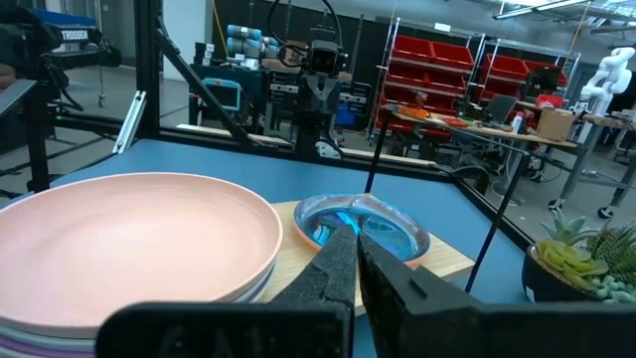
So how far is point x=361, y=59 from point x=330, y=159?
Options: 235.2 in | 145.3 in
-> 145.3 in
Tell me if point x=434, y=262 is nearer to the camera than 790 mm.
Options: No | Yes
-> Yes
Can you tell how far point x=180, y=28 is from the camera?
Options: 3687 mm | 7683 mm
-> 3687 mm
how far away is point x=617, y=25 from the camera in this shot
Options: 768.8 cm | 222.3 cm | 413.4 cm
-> 413.4 cm
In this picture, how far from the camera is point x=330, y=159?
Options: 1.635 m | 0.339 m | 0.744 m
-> 0.744 m
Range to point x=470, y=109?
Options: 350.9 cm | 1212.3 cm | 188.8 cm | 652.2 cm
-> 350.9 cm
